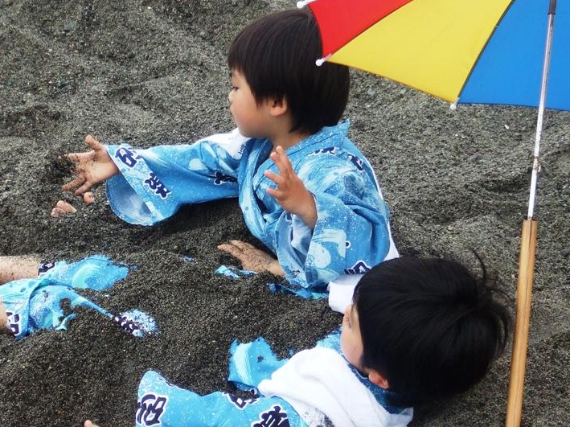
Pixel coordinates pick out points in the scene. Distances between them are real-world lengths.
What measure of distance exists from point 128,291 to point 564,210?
160 centimetres

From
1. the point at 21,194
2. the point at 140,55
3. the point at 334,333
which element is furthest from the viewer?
the point at 140,55

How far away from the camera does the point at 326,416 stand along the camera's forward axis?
2.09 m

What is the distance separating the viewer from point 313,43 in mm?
2529

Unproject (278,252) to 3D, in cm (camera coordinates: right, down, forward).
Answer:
(-2, 12, 266)

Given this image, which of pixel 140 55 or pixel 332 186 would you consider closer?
pixel 332 186

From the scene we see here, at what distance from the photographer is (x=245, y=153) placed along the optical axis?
9.57 feet

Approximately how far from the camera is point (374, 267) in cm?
218

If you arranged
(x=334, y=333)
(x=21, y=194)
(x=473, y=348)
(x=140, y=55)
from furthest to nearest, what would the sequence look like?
(x=140, y=55) > (x=21, y=194) > (x=334, y=333) > (x=473, y=348)

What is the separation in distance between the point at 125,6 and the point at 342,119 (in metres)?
1.37

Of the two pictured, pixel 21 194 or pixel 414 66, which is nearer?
pixel 414 66

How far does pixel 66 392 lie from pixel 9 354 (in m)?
0.24

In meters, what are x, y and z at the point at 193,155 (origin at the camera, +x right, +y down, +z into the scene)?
(-0.31, -0.20, 2.98)

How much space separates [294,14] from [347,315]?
94 cm

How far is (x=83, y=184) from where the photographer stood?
2.94m

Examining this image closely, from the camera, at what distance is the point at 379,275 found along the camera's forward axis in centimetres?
207

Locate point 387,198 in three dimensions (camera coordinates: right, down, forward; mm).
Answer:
(382, -57, 3260)

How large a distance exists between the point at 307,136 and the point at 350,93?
132 centimetres

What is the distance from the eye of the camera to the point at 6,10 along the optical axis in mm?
4459

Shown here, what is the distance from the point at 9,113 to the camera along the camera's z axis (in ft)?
11.8

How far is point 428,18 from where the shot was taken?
224 centimetres

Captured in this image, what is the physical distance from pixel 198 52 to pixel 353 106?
830 millimetres

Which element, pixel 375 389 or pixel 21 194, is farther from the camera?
pixel 21 194
